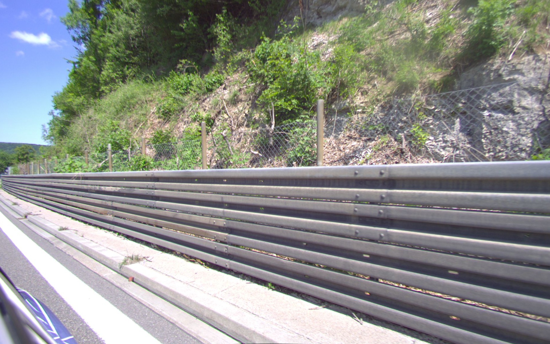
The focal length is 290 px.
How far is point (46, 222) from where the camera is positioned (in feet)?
27.8

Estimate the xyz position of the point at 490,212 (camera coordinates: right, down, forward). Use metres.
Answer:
(1.43, 0.26, 1.86)

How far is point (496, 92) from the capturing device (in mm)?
4324

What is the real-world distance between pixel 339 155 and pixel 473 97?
7.90 ft

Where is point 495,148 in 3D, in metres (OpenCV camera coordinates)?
(3.36, -0.32, 4.27)

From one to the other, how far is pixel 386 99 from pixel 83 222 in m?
8.28

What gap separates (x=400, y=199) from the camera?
2.21m

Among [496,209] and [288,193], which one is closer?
[496,209]

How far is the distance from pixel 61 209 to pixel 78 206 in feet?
7.73

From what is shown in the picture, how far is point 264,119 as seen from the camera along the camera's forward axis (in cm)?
794

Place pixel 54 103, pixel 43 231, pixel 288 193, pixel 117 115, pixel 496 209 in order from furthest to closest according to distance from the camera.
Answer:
pixel 54 103
pixel 117 115
pixel 43 231
pixel 288 193
pixel 496 209

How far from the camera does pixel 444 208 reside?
2.03 metres

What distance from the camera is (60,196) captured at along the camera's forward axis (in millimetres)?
9361

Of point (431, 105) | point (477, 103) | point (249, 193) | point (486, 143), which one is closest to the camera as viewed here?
point (249, 193)

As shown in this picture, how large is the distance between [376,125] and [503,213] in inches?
166

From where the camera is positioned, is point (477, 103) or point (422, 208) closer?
point (422, 208)

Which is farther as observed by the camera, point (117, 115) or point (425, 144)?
point (117, 115)

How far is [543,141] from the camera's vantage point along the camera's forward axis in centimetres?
398

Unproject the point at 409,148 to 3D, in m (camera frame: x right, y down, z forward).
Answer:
(2.50, -0.39, 5.17)

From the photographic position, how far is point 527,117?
161 inches

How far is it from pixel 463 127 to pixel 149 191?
5460 mm

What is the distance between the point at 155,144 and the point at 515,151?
9632 millimetres

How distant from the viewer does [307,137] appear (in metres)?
6.18
